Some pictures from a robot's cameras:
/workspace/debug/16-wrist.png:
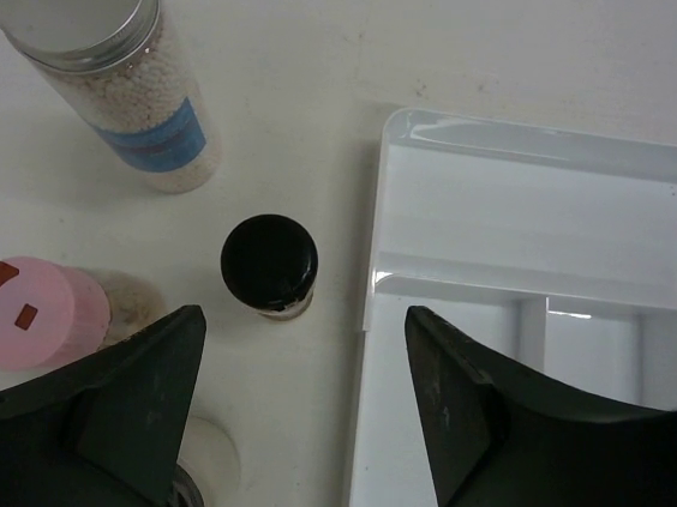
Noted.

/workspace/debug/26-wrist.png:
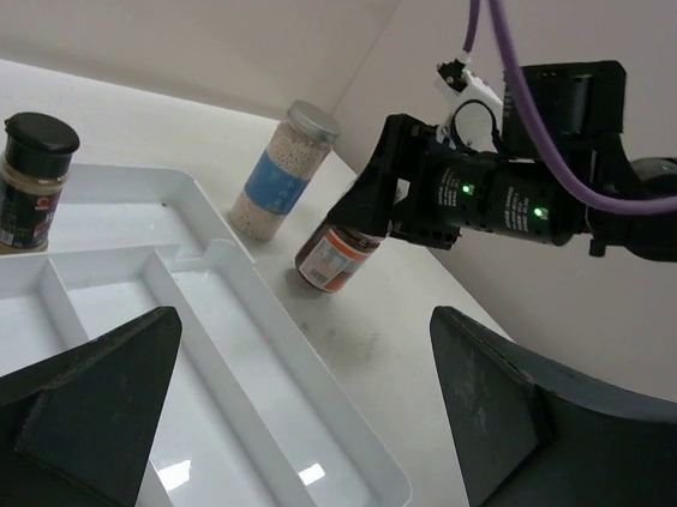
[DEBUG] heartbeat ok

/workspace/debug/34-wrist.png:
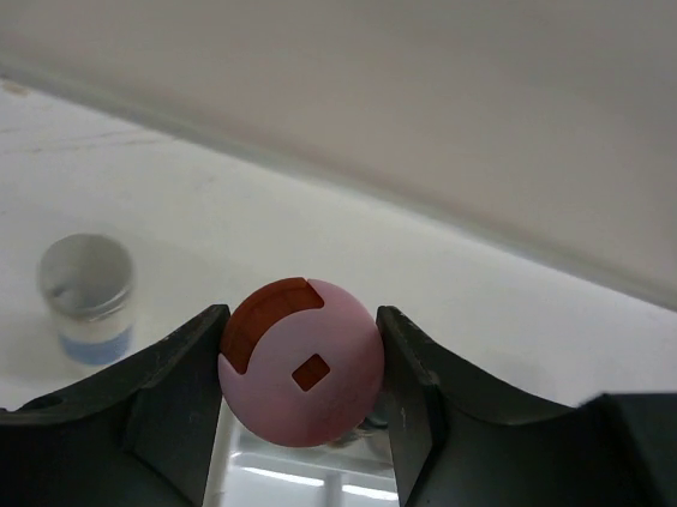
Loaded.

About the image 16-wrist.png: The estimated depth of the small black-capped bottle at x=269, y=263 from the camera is 19 centimetres.
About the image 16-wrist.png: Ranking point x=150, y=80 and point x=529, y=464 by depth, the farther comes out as point x=150, y=80.
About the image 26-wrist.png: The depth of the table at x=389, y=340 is 53 centimetres.
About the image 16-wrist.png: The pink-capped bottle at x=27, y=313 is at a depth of 18 centimetres.
